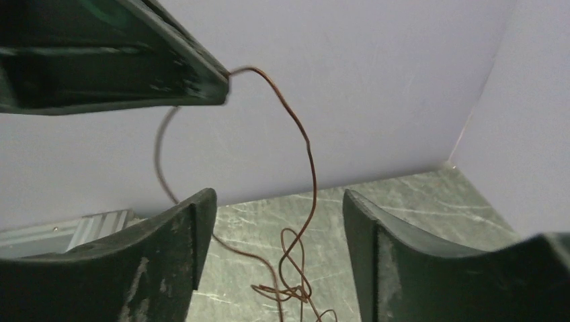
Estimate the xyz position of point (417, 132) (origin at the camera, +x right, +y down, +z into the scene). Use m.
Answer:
(0.261, -0.056, 0.599)

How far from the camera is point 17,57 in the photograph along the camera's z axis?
0.105 metres

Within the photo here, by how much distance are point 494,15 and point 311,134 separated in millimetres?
357

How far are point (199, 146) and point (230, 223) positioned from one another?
159 millimetres

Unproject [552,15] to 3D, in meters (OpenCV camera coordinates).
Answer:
(0.377, -0.208, 0.415)

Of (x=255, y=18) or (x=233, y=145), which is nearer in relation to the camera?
(x=255, y=18)

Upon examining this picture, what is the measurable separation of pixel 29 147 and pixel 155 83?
0.500 meters

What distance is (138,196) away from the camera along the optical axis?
57.5 cm

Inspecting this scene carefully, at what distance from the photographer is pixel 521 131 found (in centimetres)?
48.5

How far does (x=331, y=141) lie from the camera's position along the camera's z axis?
0.573 metres

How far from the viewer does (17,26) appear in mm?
103

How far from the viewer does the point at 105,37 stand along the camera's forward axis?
11.1 centimetres

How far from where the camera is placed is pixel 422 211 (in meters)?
0.555

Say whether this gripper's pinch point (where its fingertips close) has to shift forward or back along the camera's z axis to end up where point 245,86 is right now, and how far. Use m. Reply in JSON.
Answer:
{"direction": "forward", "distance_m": 0.317}

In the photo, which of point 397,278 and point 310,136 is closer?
point 397,278

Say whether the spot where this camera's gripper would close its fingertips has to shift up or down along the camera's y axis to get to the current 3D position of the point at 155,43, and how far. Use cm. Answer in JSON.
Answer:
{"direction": "up", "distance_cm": 6.5}

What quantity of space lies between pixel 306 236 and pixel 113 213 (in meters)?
0.395

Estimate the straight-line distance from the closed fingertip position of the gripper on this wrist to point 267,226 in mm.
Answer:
418

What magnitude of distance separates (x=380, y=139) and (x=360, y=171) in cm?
8.5

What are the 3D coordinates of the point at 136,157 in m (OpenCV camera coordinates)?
(-0.272, -0.004, 0.515)

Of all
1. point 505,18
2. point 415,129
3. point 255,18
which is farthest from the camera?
point 415,129

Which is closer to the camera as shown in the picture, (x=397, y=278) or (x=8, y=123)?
(x=397, y=278)

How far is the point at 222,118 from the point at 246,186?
16.6 cm

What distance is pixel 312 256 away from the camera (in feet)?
1.633

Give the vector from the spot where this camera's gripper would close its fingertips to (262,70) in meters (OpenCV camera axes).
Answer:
(-0.038, -0.158, 0.306)

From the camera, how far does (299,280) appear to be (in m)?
0.465

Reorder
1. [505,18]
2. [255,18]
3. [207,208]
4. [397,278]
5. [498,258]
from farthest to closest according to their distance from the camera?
[505,18] > [255,18] > [207,208] > [397,278] > [498,258]
